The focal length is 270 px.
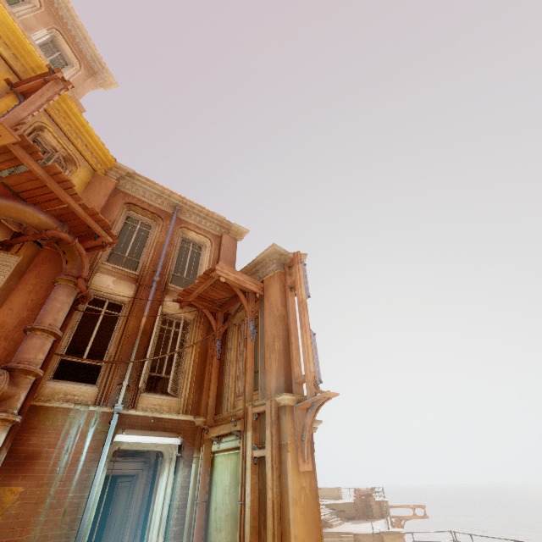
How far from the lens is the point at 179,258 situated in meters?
11.3

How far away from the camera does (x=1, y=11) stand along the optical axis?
7078mm

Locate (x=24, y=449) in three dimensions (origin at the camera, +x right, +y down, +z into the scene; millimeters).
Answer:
(-5121, 3710, 5641)

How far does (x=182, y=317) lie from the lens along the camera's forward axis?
9422 millimetres

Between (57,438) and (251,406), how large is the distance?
171 inches

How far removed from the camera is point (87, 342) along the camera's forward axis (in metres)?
12.7

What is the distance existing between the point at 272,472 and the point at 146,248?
849 centimetres

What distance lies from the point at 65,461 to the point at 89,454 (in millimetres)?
435

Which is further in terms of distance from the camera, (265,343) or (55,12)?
(55,12)

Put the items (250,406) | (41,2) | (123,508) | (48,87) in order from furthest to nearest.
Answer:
(41,2) > (123,508) > (48,87) > (250,406)

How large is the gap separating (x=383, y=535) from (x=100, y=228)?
23.6 metres

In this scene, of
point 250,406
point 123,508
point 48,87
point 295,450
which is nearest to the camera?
point 295,450

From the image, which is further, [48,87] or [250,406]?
[48,87]

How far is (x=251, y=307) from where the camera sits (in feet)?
28.4

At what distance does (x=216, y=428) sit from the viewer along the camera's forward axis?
727cm

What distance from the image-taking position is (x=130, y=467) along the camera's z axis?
333 inches

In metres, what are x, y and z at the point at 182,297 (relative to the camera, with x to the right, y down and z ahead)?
(-3.13, 0.94, 9.59)

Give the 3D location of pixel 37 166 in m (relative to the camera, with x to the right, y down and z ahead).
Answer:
(-5.29, -2.37, 6.15)

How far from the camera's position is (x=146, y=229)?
36.3 feet

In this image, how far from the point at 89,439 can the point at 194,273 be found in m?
6.41

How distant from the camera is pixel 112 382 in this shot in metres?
7.25

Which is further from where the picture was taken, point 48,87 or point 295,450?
point 48,87

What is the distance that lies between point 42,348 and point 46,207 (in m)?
3.65
